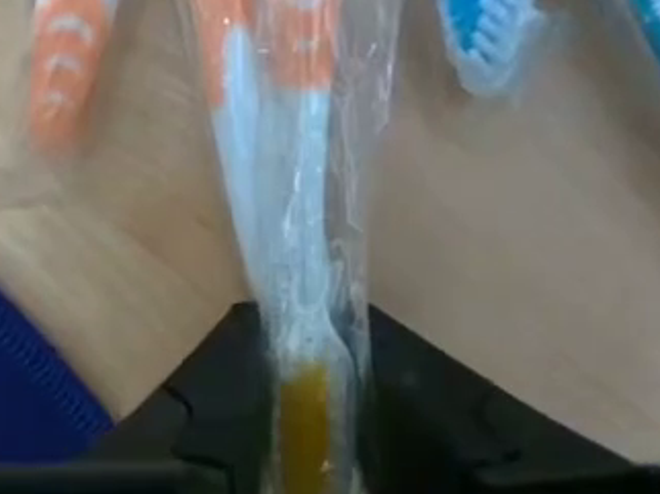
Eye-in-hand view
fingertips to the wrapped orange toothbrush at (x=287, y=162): 0.029 m
